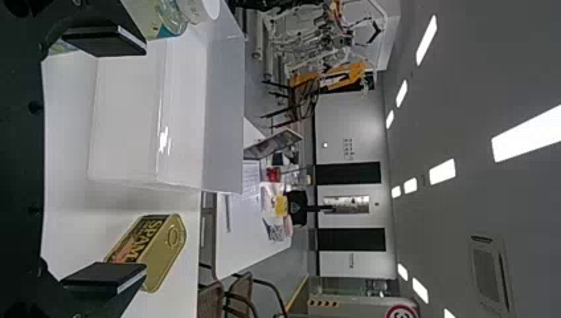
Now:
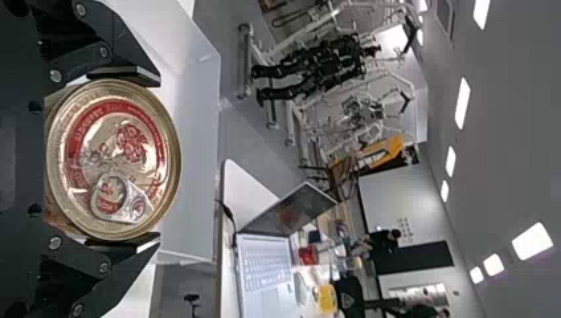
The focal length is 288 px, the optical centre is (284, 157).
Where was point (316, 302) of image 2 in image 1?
[273, 208]
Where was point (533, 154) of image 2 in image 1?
[467, 102]
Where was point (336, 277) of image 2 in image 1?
[288, 189]
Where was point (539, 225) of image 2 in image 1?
[451, 161]
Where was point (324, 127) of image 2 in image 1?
[293, 45]
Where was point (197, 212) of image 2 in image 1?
[230, 163]
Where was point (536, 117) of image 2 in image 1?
[479, 70]
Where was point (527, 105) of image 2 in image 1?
[476, 57]
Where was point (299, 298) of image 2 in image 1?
[263, 205]
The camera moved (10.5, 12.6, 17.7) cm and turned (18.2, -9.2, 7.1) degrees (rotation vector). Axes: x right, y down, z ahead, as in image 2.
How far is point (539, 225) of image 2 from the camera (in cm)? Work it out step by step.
Match in image 1: (451, 161)
Lens distortion: small
Without the rotation = (451, 161) rotated by (-18.2, 9.2, -7.1) degrees = (536, 234)
Shift in y = 234 - 225 = 9 px, too small to triangulate
Depth ~ 326.3 cm
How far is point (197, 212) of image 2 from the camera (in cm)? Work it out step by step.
Match in image 1: (230, 163)
Lens distortion: small
Without the rotation = (230, 163) rotated by (-18.2, 9.2, -7.1) degrees = (282, 262)
Shift in x = 282 - 197 = 85 px
Pixels from centre = 282 - 284 = -2 px
Depth = (focal length * move right - pixels from centre * move ahead) / shift = (288 * 10.5 - (-2) * 17.7) / 85 = (3024 - (-35.4)) / 85 = 3059.4 / 85 = 36.0 cm
